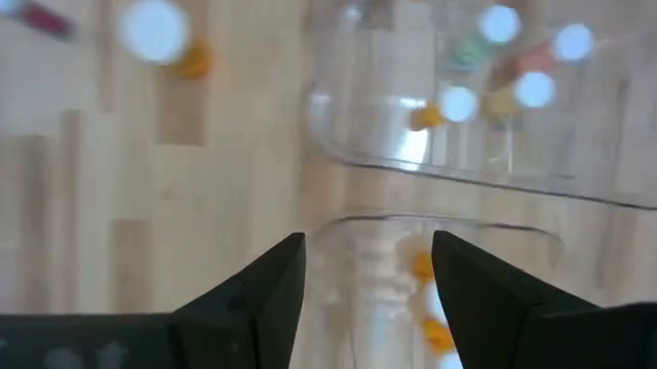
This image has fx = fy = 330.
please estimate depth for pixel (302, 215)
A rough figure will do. About 32 cm
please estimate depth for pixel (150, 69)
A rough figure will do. About 31 cm
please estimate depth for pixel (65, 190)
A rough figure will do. About 31 cm
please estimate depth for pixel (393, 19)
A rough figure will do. About 30 cm
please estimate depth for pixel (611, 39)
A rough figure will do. About 31 cm
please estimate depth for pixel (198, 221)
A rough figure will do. About 32 cm
